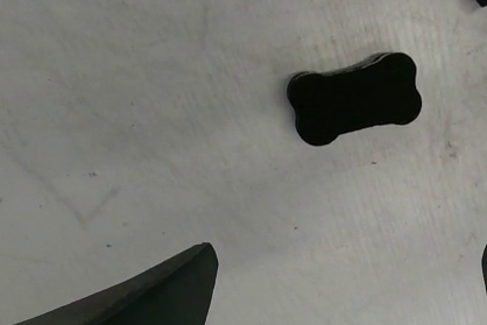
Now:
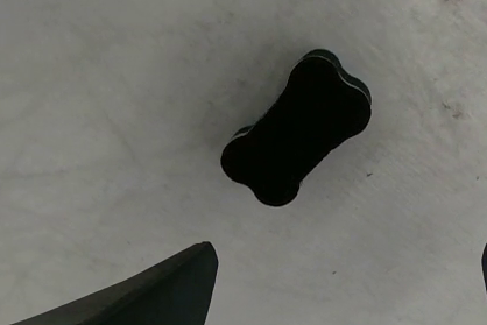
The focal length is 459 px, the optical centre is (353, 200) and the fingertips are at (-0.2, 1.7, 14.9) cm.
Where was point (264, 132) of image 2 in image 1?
[341, 82]
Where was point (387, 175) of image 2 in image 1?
[385, 170]
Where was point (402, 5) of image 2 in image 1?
[464, 64]
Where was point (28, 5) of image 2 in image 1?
out of view
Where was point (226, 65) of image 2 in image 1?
[331, 21]
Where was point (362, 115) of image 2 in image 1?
[412, 114]
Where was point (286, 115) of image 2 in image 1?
[364, 81]
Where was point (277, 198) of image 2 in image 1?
[313, 137]
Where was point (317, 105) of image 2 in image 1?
[390, 88]
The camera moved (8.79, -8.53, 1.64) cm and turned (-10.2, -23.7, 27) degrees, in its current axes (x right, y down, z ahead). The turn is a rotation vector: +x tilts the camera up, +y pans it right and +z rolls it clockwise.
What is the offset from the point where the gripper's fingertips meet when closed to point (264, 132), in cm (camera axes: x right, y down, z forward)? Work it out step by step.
Match in image 1: (341, 82)
Lens distortion: small
Without the rotation = (341, 82) rotated by (10.2, 23.7, -27) degrees = (456, -44)
Parallax in x = 456 - 264 = 192 px
Pixels from centre = 456 - 353 = 103 px
Depth = (focal length * move right - pixels from centre * move ahead) / parallax = (459 * 8.79 - 103 * 1.64) / 192 = (4034.61 - 168.92) / 192 = 3865.69 / 192 = 20.1 cm
Right of the camera = (x - centre x) * depth / focal length = (264 - 353) * 20.1 / 459 = -3.9 cm
Down from the camera = (y - centre y) * depth / focal length = (132 - 200) * 20.1 / 459 = -3.0 cm
From the fingertips = (right, down, depth) - fingertips = (-3.9, -3.0, 20.1) - (-0.2, 1.7, 14.9) = (-3.7, -4.7, 5.2) cm
Is that point where the fingertips would close? no
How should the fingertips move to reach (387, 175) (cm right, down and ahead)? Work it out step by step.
Match in image 1: (385, 170)
Lens distortion: small
Without the rotation = (385, 170) rotated by (10.2, 23.7, -27) degrees = (549, 17)
Parallax in x = 549 - 387 = 162 px
Pixels from centre = 549 - 353 = 196 px
Depth = (focal length * move right - pixels from centre * move ahead) / parallax = (459 * 8.79 - 196 * 1.64) / 162 = (4034.61 - 321.44) / 162 = 3713.17 / 162 = 22.9 cm
Right of the camera = (x - centre x) * depth / focal length = (387 - 353) * 22.9 / 459 = 1.7 cm
Down from the camera = (y - centre y) * depth / focal length = (175 - 200) * 22.9 / 459 = -1.2 cm
From the fingertips = (right, down, depth) - fingertips = (1.7, -1.2, 22.9) - (-0.2, 1.7, 14.9) = (1.9, -2.9, 8.0) cm
Is that point where the fingertips would close? no
